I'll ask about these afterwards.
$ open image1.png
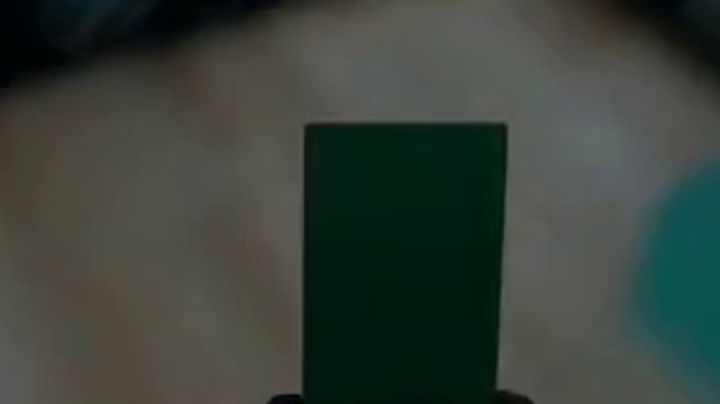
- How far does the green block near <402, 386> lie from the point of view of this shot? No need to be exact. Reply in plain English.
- 9 cm or so.
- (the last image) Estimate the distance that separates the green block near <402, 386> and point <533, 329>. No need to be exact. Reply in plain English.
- Roughly 26 cm in a straight line.
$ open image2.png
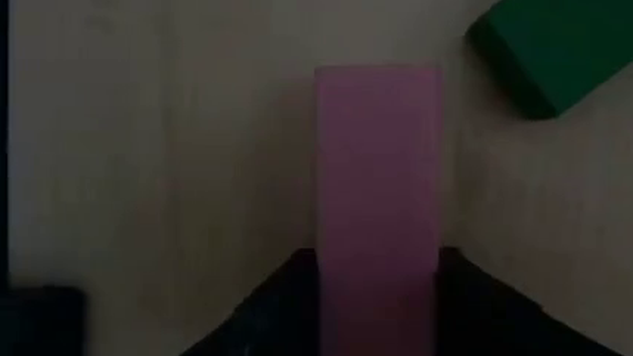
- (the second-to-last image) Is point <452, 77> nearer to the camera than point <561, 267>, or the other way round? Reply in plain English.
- Point <561, 267>, it seems.
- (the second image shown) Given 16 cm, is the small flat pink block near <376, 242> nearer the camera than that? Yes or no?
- Yes.
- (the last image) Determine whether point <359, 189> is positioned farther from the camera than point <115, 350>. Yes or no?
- No.
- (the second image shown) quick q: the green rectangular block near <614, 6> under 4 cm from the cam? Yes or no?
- No.
